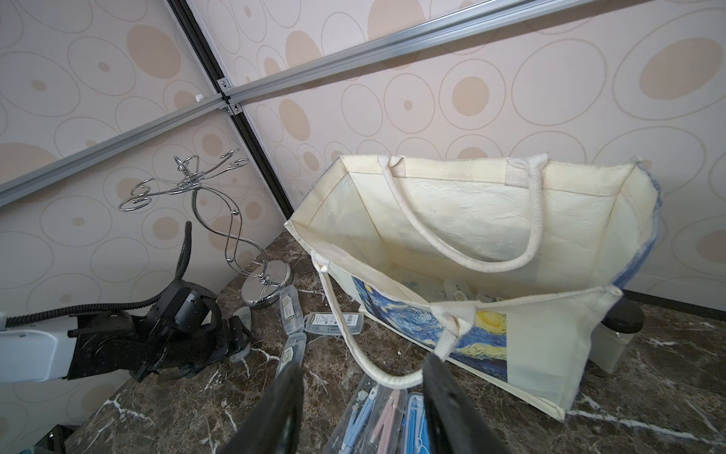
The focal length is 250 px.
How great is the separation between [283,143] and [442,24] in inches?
21.12

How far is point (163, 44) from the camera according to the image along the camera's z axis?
2.032 ft

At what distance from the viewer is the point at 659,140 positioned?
0.325 meters

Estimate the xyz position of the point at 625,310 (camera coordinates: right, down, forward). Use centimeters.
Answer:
(32.8, 9.9, 31.5)

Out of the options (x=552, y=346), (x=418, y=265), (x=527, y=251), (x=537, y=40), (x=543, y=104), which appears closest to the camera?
(x=552, y=346)

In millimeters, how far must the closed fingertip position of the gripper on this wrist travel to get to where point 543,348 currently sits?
246

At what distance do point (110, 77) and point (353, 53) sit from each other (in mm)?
550

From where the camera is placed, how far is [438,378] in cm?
8.0

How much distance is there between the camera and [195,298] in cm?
40.3

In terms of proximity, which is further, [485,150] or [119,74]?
[119,74]

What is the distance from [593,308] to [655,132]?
303 mm

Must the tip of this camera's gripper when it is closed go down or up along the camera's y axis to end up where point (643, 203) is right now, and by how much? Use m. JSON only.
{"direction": "up", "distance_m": 0.067}

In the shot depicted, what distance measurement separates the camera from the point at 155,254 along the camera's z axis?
0.664m

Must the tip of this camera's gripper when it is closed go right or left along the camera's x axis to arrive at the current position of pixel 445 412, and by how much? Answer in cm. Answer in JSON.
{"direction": "right", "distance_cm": 2.2}

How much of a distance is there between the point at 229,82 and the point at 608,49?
804 millimetres

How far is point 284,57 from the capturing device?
22.10 inches

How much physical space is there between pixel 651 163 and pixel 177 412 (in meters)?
0.883

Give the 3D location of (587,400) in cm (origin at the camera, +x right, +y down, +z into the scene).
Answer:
(30.6, 22.1, 34.2)

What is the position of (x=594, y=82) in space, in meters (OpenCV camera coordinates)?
(0.300, -0.171, 0.325)

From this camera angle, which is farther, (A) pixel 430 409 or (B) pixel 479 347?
(B) pixel 479 347

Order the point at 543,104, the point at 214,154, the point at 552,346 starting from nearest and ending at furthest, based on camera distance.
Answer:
the point at 552,346 < the point at 543,104 < the point at 214,154

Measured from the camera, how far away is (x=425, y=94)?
1.481 ft

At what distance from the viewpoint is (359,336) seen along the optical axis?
511 mm

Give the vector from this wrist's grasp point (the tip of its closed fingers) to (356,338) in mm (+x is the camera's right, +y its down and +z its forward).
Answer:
(-10, 160, 414)

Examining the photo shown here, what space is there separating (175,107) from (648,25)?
88.4cm

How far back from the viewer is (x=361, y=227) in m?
0.474

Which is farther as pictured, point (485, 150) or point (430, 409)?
point (485, 150)
